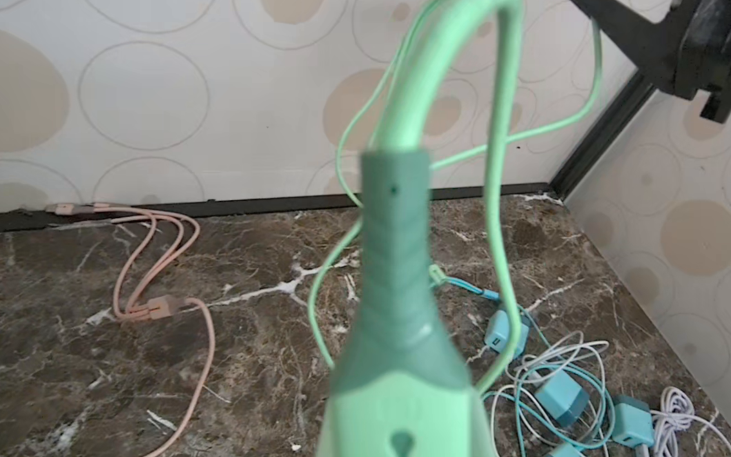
[request] With the surface at <580, 435> as zero, what's the depth of the surface at <657, 320>? Answer in centimetres. Tell me briefly.
[reply] Around 23.0 centimetres, I think.
[request] Tell me if the surface at <54, 164> is beyond 34 centimetres from the camera.
[reply] Yep.
[request] Please compare the surface at <217, 354> and the surface at <253, 170> and say which is nearer to the camera. Answer in a sentence.
[reply] The surface at <217, 354> is closer to the camera.
